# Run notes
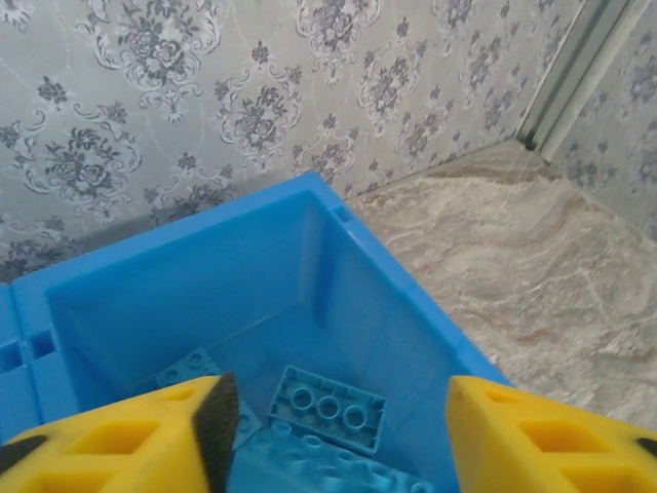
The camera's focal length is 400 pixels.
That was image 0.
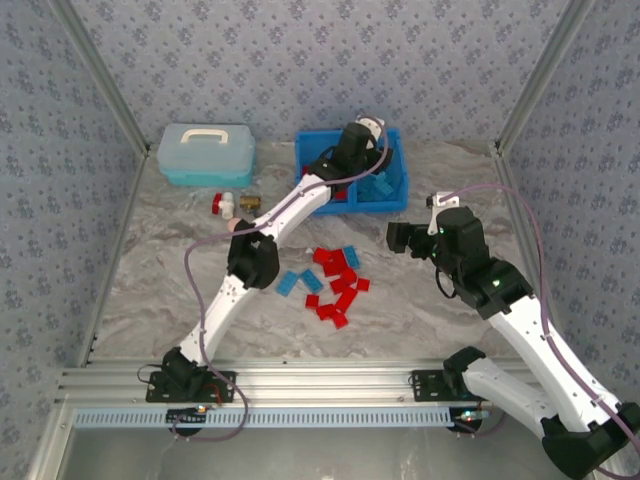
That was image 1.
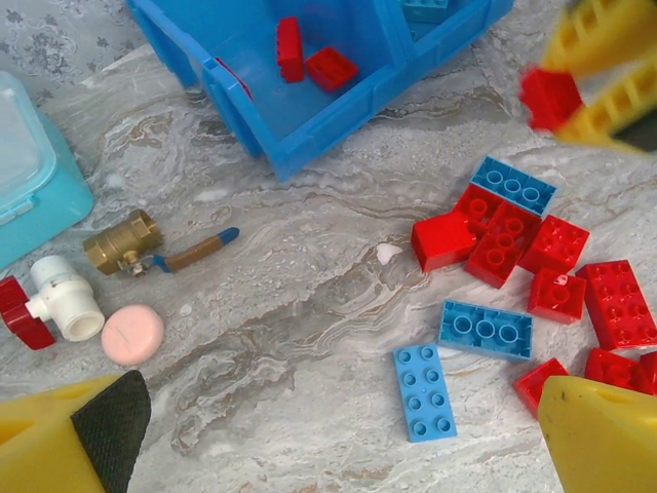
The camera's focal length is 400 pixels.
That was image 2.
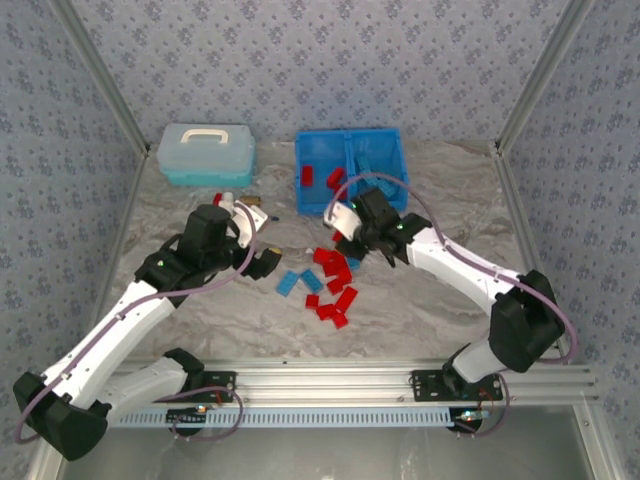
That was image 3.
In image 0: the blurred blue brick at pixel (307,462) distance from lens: 20.4 cm
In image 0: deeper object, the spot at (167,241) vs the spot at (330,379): The spot at (330,379)
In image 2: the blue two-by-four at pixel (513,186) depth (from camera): 33.8 cm
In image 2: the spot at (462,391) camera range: 29.4 cm
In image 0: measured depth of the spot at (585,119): 47.4 cm
